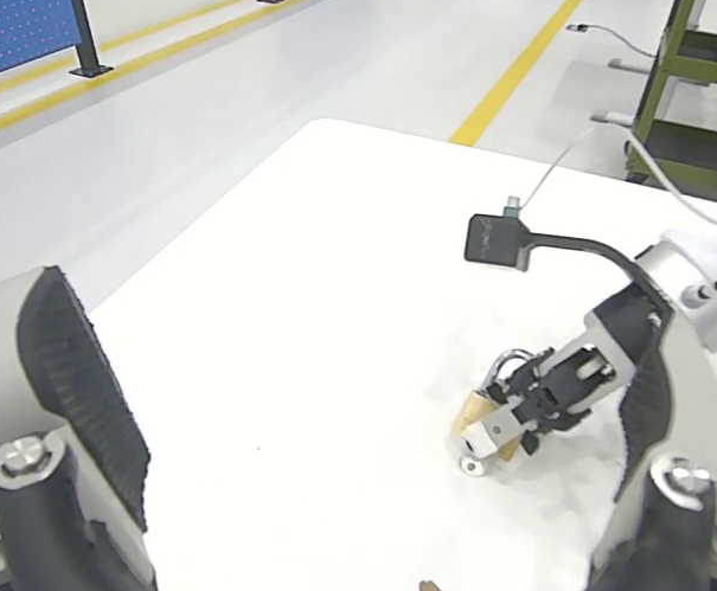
Please give distance of the point at (13,238) from the tiny brown crumb at pixel (430,590). [metres] Format: JSON
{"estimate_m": 1.64}
As seen in the photo, which lies farther from the camera: the point at (120,56) or the point at (460,565)? Format: JSON
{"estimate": "point at (120,56)"}
Is the point at (13,238) located more distant from the camera compared to the point at (445,57)? Format: JSON
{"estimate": false}
distance the point at (120,56) and the point at (460,565)
[metres] Format: JSON
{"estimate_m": 2.81}
